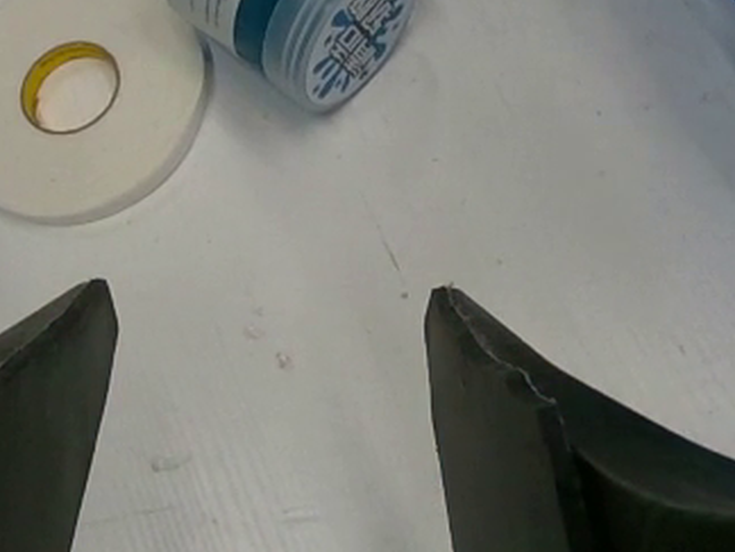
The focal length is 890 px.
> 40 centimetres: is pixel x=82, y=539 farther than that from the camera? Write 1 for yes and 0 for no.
0
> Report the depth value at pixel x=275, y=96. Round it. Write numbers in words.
thirty-four centimetres
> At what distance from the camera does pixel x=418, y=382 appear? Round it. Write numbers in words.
thirty-one centimetres
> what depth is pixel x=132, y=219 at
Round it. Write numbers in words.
thirty-three centimetres
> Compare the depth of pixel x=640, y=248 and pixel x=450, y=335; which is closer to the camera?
pixel x=450, y=335
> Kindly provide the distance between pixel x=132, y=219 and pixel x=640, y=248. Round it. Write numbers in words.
nineteen centimetres
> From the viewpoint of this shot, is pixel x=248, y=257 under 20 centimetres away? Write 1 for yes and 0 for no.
0
